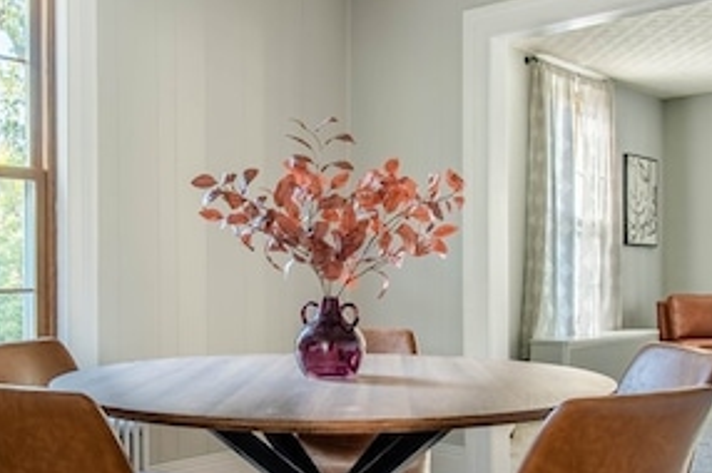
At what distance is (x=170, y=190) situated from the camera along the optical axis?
13.1 feet

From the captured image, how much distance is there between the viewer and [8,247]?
3404mm

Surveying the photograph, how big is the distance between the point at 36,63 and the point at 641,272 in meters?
6.15

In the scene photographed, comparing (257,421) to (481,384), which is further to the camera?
(481,384)

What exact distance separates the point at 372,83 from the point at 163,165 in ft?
4.58

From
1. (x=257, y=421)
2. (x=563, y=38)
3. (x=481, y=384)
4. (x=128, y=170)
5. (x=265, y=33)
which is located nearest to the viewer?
(x=257, y=421)

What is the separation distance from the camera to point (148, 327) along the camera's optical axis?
384 cm

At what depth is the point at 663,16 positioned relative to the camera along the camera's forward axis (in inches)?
230

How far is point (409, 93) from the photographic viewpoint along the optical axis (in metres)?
4.65

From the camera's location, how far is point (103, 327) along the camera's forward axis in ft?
11.9

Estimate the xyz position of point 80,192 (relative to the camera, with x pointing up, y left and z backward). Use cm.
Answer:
(18, 116, -359)

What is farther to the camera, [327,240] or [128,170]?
[128,170]

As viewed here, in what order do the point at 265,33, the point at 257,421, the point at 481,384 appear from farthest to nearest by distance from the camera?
1. the point at 265,33
2. the point at 481,384
3. the point at 257,421

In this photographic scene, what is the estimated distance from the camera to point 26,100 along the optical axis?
3519mm

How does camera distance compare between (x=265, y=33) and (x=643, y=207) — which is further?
(x=643, y=207)

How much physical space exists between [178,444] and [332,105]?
81.0 inches

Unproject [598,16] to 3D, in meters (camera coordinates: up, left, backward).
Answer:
(0.95, -1.05, -3.92)

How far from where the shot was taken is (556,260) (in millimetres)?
6491

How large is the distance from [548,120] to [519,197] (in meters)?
0.63

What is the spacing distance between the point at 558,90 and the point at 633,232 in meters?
1.86

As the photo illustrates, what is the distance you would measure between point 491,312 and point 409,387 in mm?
2307

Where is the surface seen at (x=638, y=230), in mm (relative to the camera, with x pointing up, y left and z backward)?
(35, -2569, -8003)

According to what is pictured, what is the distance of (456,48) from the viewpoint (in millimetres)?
4431
